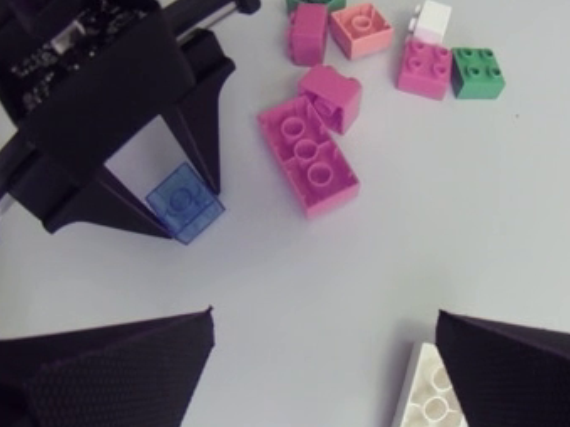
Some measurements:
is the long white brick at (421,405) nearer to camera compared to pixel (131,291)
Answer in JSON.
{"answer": true}
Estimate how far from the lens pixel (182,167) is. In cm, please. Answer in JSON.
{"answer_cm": 20.4}
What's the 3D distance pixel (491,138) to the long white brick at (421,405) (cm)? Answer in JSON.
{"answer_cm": 16.8}
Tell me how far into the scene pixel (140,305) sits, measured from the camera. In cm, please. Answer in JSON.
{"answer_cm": 21.0}
